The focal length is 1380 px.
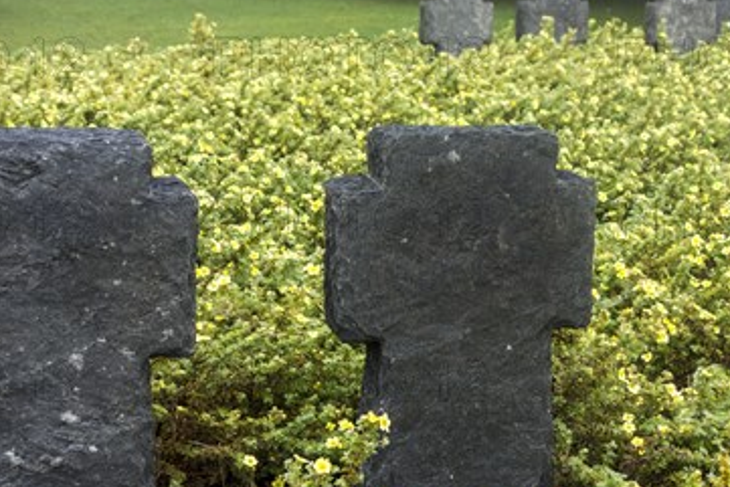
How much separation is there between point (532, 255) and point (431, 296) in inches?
11.9

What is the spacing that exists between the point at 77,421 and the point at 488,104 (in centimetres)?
527

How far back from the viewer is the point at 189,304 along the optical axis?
11.4 feet

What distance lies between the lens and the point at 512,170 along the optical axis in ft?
12.0

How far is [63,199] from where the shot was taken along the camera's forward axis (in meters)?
3.33

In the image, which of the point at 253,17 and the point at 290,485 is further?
the point at 253,17

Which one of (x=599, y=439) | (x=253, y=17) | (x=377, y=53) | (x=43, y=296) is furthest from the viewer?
(x=253, y=17)

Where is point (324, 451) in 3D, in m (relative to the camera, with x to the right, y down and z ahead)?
(-0.12, 0.59, 3.93)

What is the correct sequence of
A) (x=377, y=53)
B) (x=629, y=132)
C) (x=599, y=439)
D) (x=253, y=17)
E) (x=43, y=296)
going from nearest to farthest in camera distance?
1. (x=43, y=296)
2. (x=599, y=439)
3. (x=629, y=132)
4. (x=377, y=53)
5. (x=253, y=17)

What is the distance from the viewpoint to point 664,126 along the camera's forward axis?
8.14 m

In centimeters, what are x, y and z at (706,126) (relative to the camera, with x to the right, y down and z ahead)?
(208, -71, 834)

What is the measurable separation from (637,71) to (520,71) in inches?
46.9

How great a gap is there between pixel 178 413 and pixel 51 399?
76 cm

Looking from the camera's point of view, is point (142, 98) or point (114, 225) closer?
point (114, 225)

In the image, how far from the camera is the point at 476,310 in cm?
368

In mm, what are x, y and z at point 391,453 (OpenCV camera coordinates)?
(71, 569, 3716)

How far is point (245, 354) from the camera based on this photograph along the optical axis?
436 centimetres

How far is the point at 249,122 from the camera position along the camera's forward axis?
307 inches

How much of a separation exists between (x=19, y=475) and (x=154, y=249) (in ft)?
2.12

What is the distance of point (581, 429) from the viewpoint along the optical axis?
13.7ft

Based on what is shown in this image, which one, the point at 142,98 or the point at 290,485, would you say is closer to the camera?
the point at 290,485

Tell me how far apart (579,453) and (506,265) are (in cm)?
72

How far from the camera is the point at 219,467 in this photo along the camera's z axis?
13.3ft
